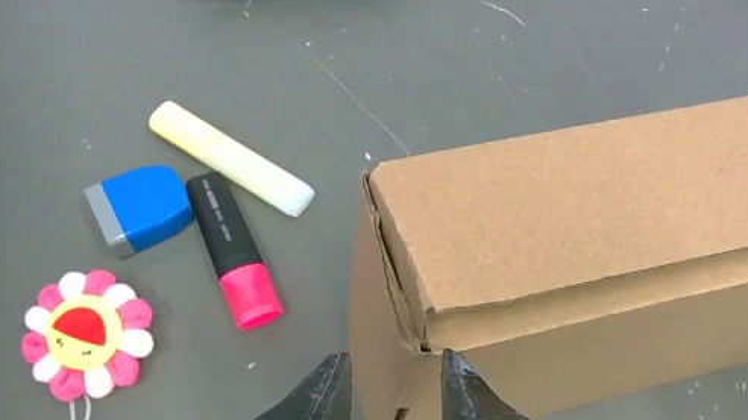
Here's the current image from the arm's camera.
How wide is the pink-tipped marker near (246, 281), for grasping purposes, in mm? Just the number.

27

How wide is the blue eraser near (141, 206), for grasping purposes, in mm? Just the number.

52

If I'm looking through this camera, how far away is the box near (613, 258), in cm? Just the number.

16.8

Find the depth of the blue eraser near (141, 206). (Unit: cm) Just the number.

34.4

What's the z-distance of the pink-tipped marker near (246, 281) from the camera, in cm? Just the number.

33.5

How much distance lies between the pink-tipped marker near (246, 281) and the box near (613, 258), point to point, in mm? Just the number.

221

